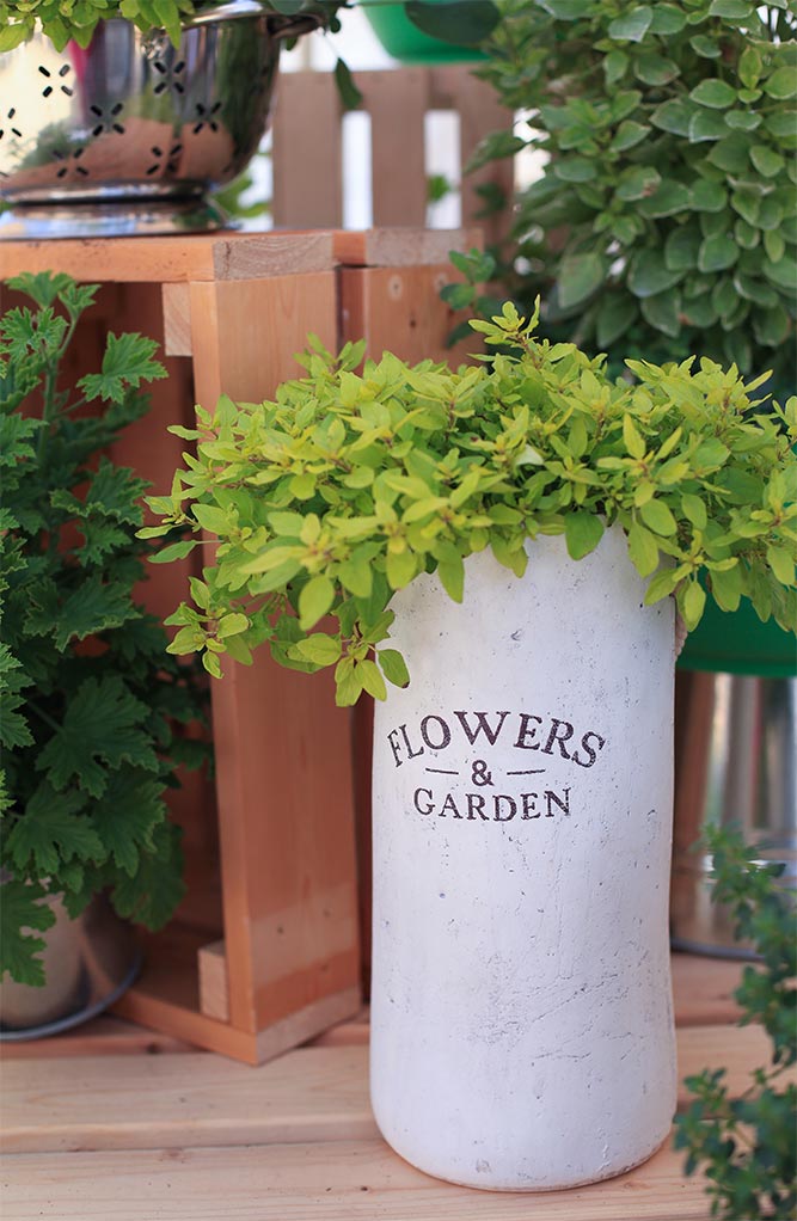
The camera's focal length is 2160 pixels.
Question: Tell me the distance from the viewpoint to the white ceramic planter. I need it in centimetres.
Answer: 92.0

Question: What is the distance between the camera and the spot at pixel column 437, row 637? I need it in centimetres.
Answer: 91.1

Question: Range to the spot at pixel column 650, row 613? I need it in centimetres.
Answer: 92.0

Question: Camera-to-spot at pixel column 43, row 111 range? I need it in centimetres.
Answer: 102.3

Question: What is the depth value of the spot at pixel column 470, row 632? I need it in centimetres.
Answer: 90.5

